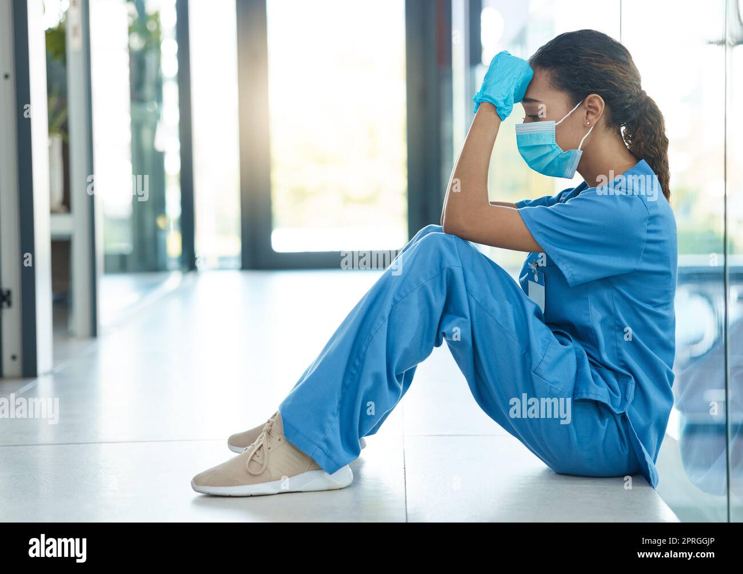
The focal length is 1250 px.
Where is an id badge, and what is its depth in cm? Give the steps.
Location: (537, 287)
Edges: (534, 268), (542, 313)
Apparent size = √((542 − 534)² + (313 − 268)²) = 46 px
Physical size ≈ 8.0 cm
Depth = focal length × physical size / apparent size = 1250 × 8.0 / 46 = 217.4 cm
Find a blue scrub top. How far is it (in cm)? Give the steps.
Location: (614, 294)
Edges: (583, 182), (654, 485)
Apparent size = √((654 − 583)² + (485 − 182)²) = 311 px
Physical size ≈ 50.6 cm
Depth = focal length × physical size / apparent size = 1250 × 50.6 / 311 = 203.4 cm
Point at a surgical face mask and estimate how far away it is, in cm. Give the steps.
Location: (547, 148)
Edges: (515, 127), (576, 167)
Apparent size = √((576 − 515)² + (167 − 127)²) = 73 px
Physical size ≈ 12.3 cm
Depth = focal length × physical size / apparent size = 1250 × 12.3 / 73 = 210.6 cm
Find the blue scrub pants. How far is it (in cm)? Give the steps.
Location: (478, 347)
Edges: (329, 341), (623, 422)
Apparent size = √((623 − 329)² + (422 − 341)²) = 305 px
Physical size ≈ 48.9 cm
Depth = focal length × physical size / apparent size = 1250 × 48.9 / 305 = 200.4 cm
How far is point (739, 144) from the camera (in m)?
1.97
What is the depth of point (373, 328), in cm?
199.7
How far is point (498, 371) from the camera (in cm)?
201.5
